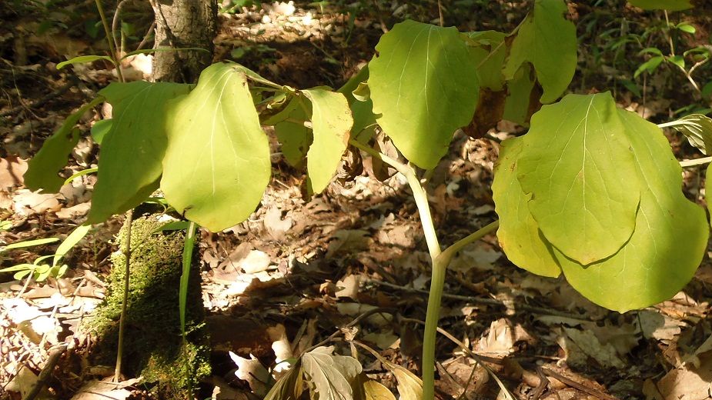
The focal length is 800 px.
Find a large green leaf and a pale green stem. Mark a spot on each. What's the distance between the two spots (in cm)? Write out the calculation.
Large green leaf: at (651, 237), depth ≈ 44.2 cm
Pale green stem: at (432, 314), depth ≈ 59.1 cm
Gap across the image ≈ 13.7 cm
Depth gap = 59.1 - 44.2 = 14.9 cm
Straight-line distance = √(gap across the image² + depth gap²) = √(13.7² + 14.9²) = 20.2 cm
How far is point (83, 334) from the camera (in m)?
0.820
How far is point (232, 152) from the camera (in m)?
0.468
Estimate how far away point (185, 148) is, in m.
0.469
